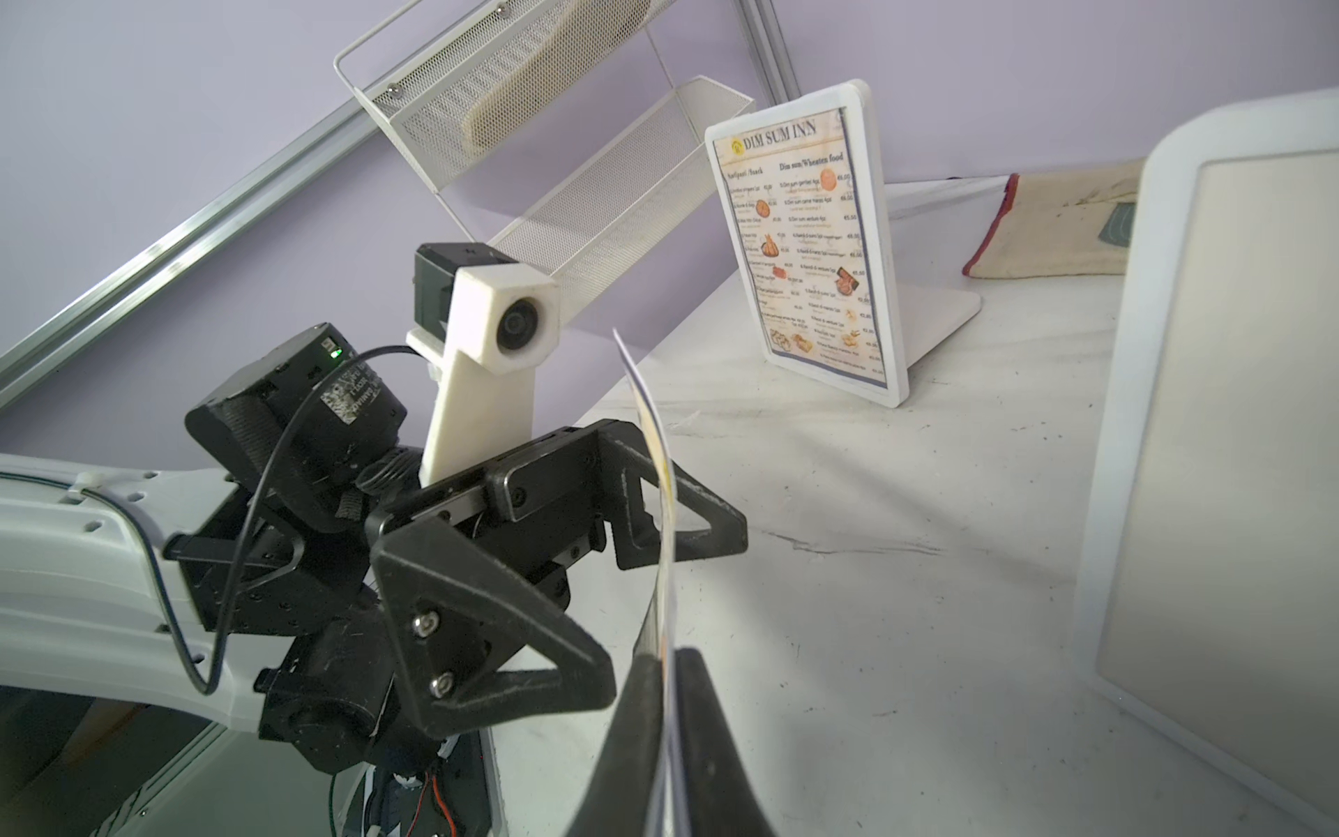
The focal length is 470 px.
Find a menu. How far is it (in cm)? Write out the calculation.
Pixel: (783, 164)
Edges: (777, 123), (819, 366)
Apparent size = sqrt((819 - 777)^2 + (366 - 123)^2) = 247 px
True size ≈ 19.0 cm
Distance = focal length * true size / apparent size = 470 * 19.0 / 247 = 36.2 cm
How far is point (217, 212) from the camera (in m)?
0.45
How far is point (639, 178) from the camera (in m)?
0.61
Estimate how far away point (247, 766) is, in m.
0.52
